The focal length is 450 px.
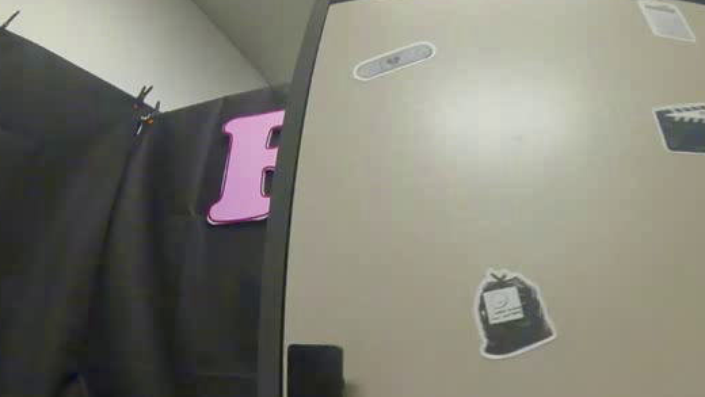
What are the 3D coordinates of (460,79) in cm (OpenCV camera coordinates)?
(7.0, -9.7, 28.6)

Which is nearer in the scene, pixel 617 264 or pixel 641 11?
pixel 617 264

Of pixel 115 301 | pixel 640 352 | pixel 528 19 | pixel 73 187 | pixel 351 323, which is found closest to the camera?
pixel 640 352

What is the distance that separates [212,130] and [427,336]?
99.8cm

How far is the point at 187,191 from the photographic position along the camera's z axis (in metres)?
0.990

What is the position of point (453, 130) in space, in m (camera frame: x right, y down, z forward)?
(0.061, -0.051, 0.268)

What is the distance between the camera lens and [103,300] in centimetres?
88.4

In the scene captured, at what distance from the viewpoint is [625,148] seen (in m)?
0.226

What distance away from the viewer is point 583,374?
0.584ft

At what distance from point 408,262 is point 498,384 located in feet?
0.296

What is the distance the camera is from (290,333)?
0.238 m

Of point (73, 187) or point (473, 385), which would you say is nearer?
point (473, 385)

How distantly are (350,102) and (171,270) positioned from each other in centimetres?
75.4

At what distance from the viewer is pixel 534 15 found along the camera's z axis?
30.0 centimetres

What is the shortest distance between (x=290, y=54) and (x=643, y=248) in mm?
2524

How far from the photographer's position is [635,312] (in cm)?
18.3

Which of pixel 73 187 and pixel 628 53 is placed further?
pixel 73 187

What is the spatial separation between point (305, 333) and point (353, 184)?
0.107 m

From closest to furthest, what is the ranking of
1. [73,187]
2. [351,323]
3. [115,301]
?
1. [351,323]
2. [115,301]
3. [73,187]

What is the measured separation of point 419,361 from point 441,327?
0.024 metres

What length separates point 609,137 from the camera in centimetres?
23.2

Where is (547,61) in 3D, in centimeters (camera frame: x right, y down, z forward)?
(12.9, -11.8, 27.3)

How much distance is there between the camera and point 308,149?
29.8 centimetres
